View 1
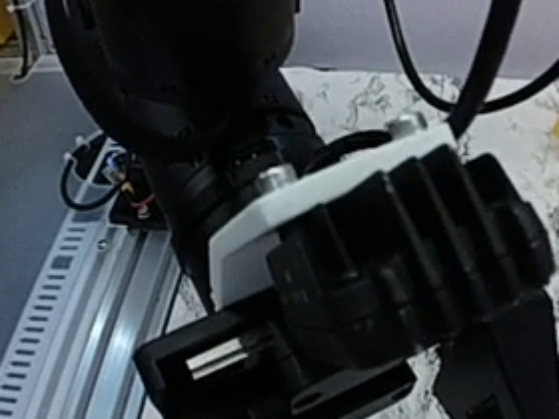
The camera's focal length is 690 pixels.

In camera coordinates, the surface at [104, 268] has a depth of 23 inches.
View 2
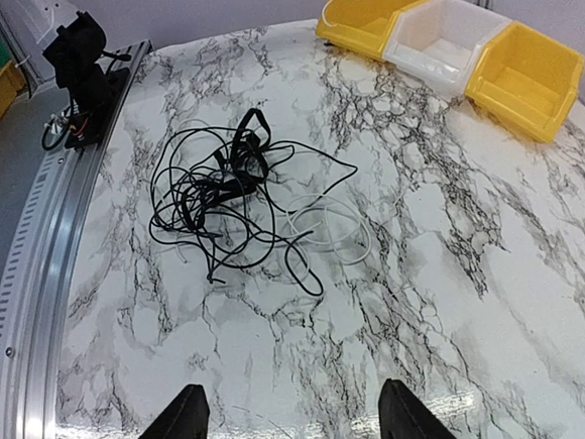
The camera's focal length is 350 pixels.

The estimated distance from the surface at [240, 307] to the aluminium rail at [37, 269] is 10 inches.
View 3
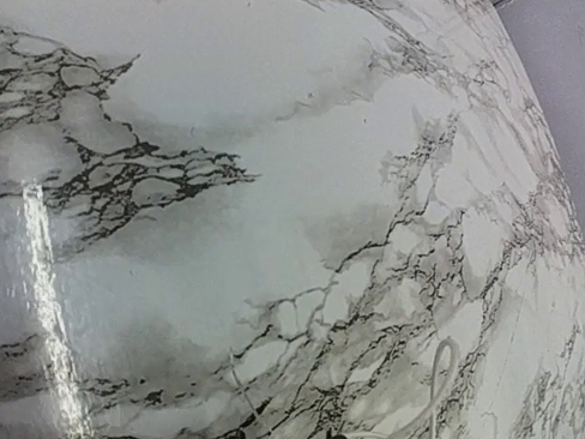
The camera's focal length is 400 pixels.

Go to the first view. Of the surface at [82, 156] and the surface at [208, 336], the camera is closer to the surface at [208, 336].
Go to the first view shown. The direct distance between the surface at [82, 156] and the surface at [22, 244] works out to 5 inches.
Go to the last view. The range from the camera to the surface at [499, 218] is 11 inches.
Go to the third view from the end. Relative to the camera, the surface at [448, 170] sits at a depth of 4 inches.
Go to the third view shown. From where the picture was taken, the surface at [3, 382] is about 3 inches away.
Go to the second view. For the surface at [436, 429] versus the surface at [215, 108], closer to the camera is the surface at [436, 429].
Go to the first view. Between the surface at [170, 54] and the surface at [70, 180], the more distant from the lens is the surface at [70, 180].
